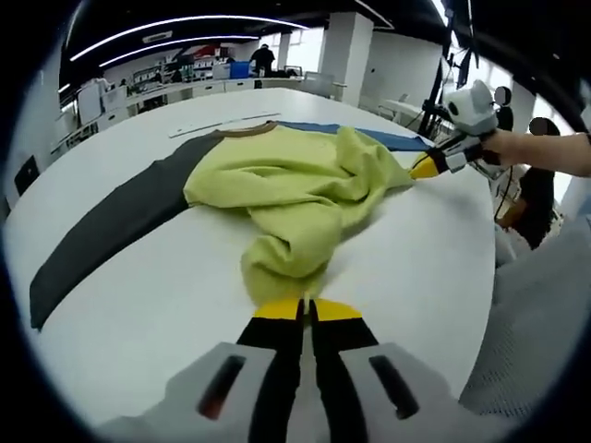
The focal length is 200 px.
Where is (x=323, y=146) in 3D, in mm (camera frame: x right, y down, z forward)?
(31, -119, 313)

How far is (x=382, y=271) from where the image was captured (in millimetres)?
152

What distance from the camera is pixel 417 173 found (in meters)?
0.258

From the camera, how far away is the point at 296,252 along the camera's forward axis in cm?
11.7

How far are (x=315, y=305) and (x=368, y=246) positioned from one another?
0.089 meters

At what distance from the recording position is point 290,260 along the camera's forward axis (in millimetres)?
115

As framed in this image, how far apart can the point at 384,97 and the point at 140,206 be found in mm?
5178

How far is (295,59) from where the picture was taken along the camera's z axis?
4.353 metres

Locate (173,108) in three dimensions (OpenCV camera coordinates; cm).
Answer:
(-52.8, -43.3, 55.5)

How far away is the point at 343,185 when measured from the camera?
7.79 inches

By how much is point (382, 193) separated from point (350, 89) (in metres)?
4.381

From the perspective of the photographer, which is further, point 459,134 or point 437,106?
point 437,106

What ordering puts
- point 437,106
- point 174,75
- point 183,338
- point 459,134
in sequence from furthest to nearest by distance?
point 174,75 → point 437,106 → point 459,134 → point 183,338

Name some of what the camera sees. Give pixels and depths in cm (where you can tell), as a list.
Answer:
- grey sleeve [102,226]
- yellow-green sweatshirt [295,185]
- white table [138,305]
- blue sleeve [399,142]: 42.0 cm

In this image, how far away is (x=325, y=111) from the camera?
57.1 centimetres

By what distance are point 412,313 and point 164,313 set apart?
0.610ft

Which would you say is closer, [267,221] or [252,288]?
[252,288]

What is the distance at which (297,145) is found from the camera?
0.303 m
